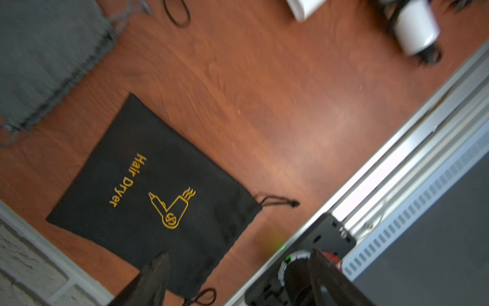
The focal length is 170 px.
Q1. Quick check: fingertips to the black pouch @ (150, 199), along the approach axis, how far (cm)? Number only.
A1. 14.7

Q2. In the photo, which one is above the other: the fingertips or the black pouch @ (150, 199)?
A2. the black pouch @ (150, 199)

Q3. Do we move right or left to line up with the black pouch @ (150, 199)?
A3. left

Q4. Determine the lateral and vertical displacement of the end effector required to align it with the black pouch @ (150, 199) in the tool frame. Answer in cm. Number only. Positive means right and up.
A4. -13.9, -8.4

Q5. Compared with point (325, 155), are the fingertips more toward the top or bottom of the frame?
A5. bottom

